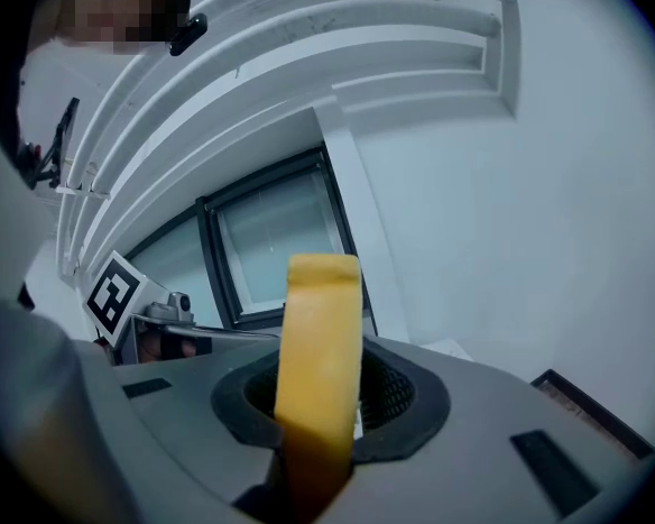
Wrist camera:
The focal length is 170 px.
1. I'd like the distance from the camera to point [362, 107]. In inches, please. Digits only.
21.7
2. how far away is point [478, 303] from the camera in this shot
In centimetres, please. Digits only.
52.1
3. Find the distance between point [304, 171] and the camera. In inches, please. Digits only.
34.5
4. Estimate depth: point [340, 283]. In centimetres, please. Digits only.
7.8
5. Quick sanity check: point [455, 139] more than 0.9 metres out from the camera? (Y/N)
N.
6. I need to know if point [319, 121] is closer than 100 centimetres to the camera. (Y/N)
Y.
